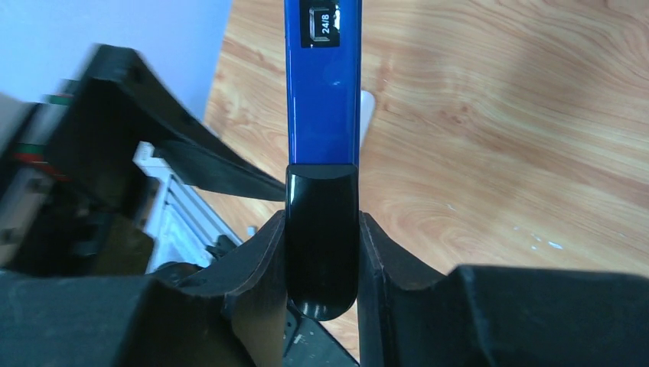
> Please tell me the depth of the spot at (275, 59) as seen from the camera. Report lengths in cm. Round it. Spell it out.
Forty-four centimetres
> i need the depth for the spot at (207, 218)
Report lengths in cm. Round it. Spell it out.
Fifty-six centimetres
> Work out which of the spot at (347, 28) and the spot at (238, 110) is closer to the camera.
The spot at (347, 28)
> Between the spot at (207, 218) and the spot at (141, 108), what's the distance (cm)? Round it. Spell it out.
Forty-three centimetres
> how about the spot at (341, 147), is it farther than 5 centimetres from the camera
Write 1 for yes and 0 for no.
1
